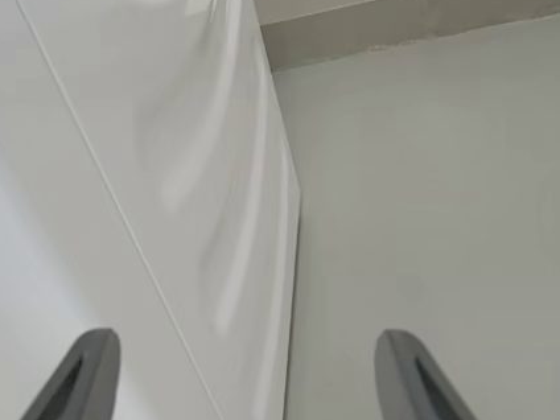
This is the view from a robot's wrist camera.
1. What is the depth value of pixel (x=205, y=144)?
404 mm
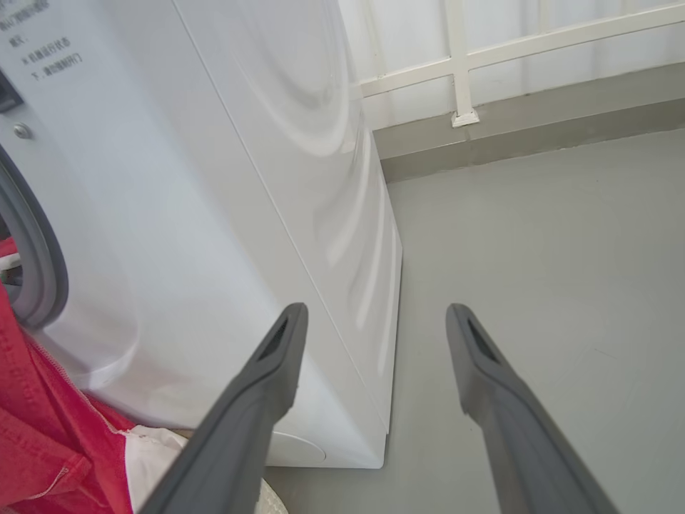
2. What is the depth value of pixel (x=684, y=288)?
460 mm
